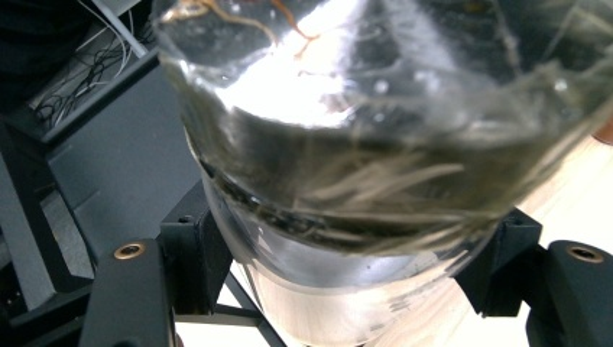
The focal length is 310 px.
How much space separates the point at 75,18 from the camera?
4.324 ft

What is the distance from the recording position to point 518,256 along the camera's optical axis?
2.88 inches

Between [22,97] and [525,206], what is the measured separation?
1.83 meters

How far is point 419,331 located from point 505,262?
1.324ft

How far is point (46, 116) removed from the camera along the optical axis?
140.8 cm

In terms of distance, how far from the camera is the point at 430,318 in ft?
1.37

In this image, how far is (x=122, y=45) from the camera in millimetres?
1447

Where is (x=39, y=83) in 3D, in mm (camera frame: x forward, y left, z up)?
(1364, 1166, 395)

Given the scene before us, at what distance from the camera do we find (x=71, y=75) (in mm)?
1432

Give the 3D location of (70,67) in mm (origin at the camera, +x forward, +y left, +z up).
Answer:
(1429, 1082, 488)

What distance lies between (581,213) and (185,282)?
0.58 m

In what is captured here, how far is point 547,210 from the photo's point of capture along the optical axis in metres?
0.47

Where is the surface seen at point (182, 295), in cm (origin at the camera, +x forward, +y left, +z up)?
(7.8, 3.1, -3.1)

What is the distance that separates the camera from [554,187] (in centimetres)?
48.2

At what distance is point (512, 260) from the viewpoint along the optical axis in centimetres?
7.3
